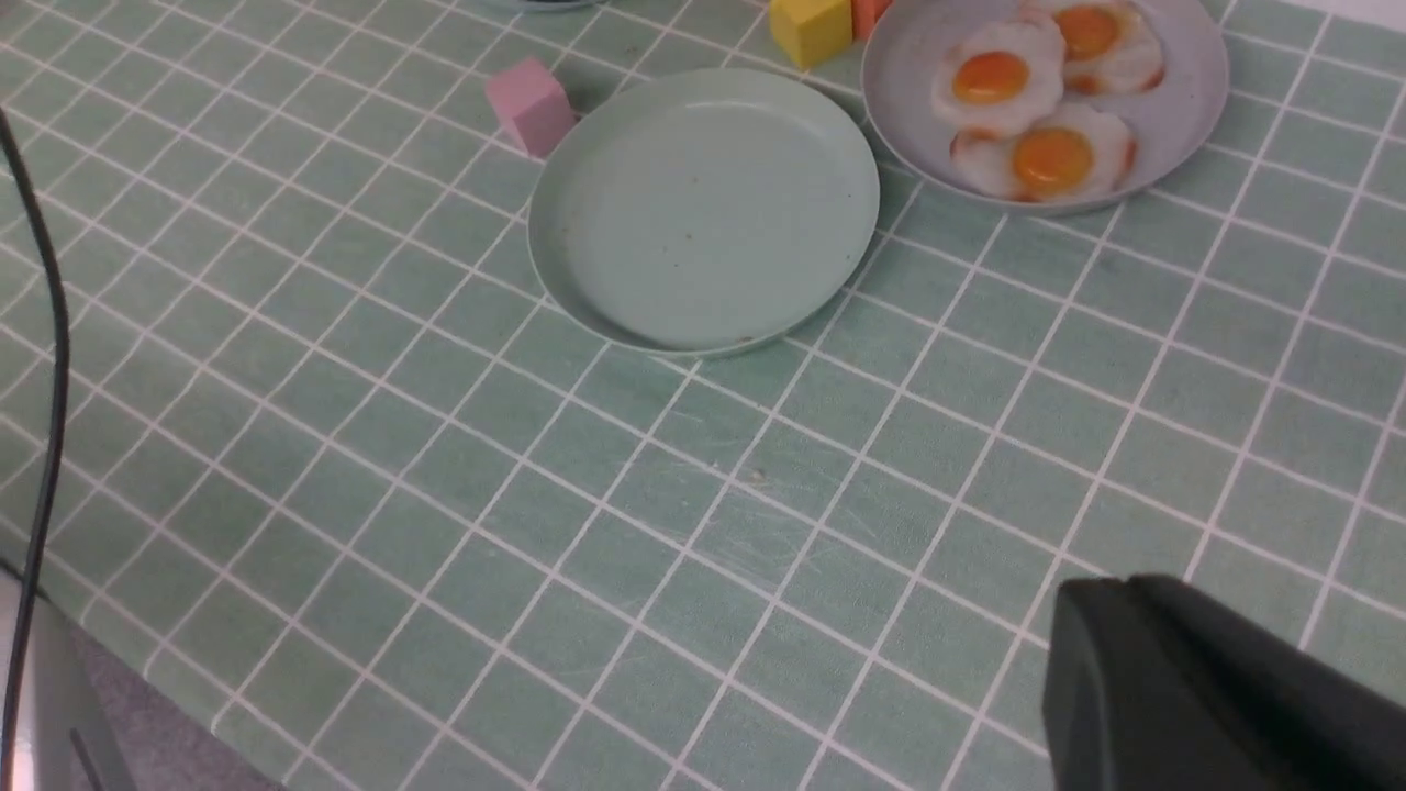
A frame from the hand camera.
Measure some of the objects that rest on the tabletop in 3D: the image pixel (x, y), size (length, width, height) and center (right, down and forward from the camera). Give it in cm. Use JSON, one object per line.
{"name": "pink block", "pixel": [525, 98], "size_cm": [3.9, 3.6, 3.7], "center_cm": [-9.9, -16.5, 58.9]}

